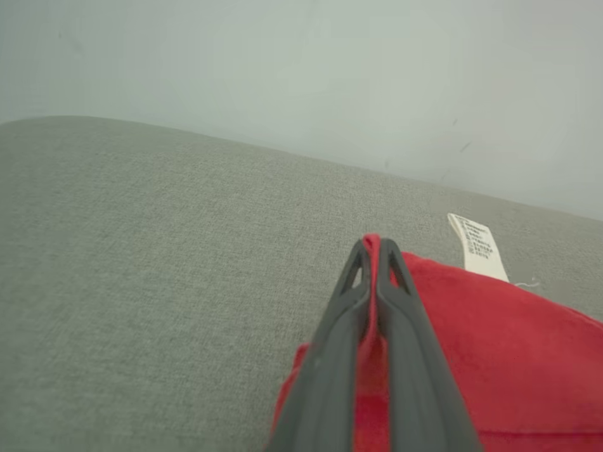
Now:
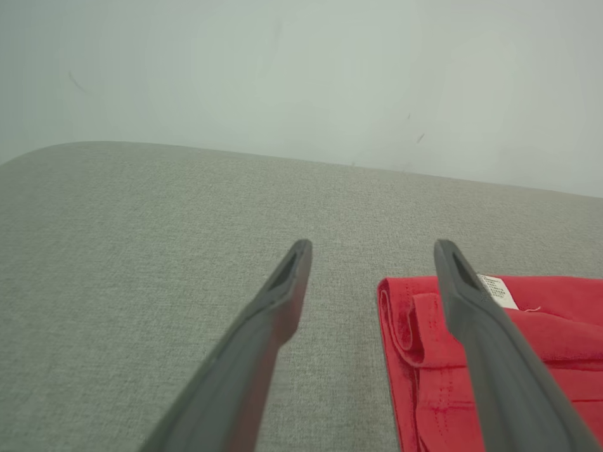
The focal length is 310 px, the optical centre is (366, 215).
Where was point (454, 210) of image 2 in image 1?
[532, 261]
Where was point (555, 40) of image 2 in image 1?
out of view
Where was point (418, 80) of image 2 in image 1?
[481, 74]
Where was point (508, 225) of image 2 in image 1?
[601, 289]
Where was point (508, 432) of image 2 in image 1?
on the gripper
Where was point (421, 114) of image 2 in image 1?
[478, 115]
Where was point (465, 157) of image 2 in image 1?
[519, 170]
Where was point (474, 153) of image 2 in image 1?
[531, 167]
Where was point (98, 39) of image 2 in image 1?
out of view
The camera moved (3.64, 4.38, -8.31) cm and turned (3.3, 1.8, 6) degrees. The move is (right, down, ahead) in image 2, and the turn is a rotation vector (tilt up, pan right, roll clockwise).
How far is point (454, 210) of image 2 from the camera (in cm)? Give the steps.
Match in image 1: (532, 261)
Lens distortion: small
Corrected for the turn = (532, 261) rotated by (-3.3, -1.8, -6) degrees = (526, 261)
Disparity in x = 526 - 454 = 72 px
Pixels from centre = 526 - 366 = 160 px
Depth = (focal length * move right - pixels from centre * move ahead) / disparity = (310 * 3.64 - 160 * (-8.31)) / 72 = (1128.4 - (-1329.6)) / 72 = 2458 / 72 = 34.1 cm
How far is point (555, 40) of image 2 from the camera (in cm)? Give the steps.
Match in image 1: out of view, so can't triangulate
Estimated depth ~ 50.3 cm
